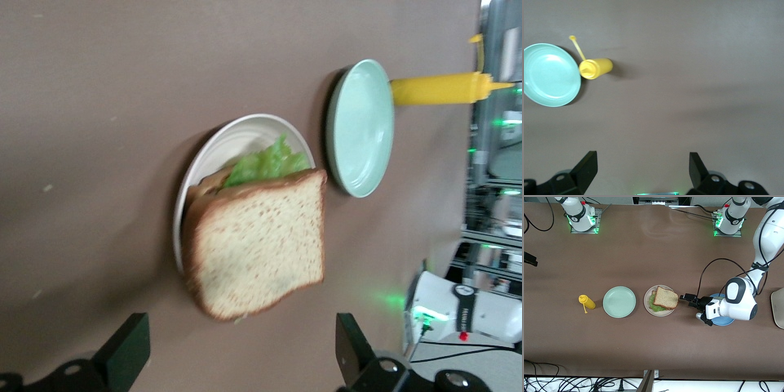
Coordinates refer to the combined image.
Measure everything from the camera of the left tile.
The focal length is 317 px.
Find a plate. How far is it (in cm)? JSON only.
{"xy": [192, 181], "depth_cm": 26.5}
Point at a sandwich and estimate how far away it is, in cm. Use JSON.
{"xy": [256, 249], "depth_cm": 27.1}
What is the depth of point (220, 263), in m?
0.250
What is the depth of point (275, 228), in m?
0.281
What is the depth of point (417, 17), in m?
0.659
